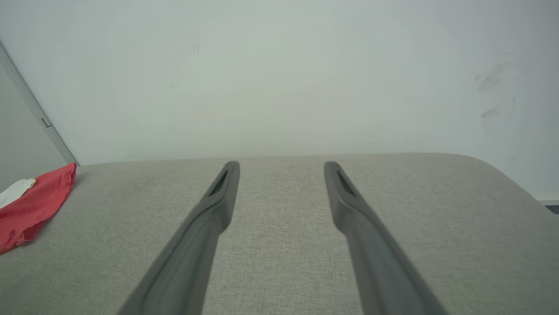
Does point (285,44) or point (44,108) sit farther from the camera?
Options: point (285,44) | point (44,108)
point (44,108)
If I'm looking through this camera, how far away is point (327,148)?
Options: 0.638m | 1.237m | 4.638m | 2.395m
0.638m
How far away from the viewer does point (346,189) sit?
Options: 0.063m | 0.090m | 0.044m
0.090m
